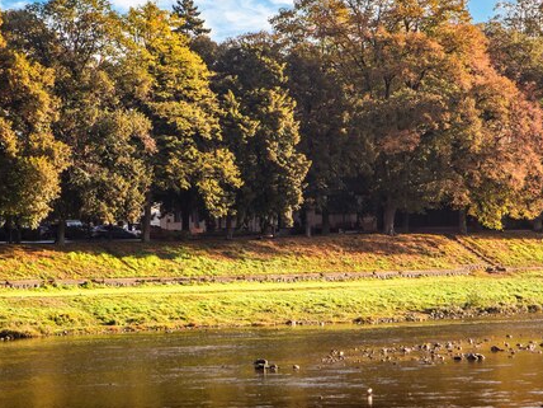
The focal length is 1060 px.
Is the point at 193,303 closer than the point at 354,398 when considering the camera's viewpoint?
No

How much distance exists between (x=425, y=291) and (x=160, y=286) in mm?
18628

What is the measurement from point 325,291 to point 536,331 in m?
19.4

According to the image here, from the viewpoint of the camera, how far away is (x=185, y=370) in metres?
41.1

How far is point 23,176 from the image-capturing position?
72.5 m

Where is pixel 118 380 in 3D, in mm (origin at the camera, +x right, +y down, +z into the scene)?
(-5638, 6507, 38882)

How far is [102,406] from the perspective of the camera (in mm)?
33358

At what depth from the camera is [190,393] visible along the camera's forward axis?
35437 mm

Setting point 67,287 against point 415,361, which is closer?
point 415,361

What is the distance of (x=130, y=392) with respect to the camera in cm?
3610

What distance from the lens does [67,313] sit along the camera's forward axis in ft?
199

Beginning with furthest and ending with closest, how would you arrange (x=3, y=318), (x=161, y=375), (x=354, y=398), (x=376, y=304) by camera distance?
(x=376, y=304), (x=3, y=318), (x=161, y=375), (x=354, y=398)

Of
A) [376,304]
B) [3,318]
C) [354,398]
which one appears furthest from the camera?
[376,304]

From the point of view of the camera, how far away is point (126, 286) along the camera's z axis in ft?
239

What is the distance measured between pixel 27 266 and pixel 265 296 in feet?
56.7

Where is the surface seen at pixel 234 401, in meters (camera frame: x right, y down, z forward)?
(-1.20, 6.28, 33.81)

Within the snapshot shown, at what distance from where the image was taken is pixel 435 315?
6768 centimetres

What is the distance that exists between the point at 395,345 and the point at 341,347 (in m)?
2.59

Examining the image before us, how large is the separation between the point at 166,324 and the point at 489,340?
62.7ft

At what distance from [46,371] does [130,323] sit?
63.0ft

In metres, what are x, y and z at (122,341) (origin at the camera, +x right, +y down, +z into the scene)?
(-7.57, 6.96, 53.56)

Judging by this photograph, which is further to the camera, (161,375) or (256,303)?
(256,303)

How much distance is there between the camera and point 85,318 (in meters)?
60.5
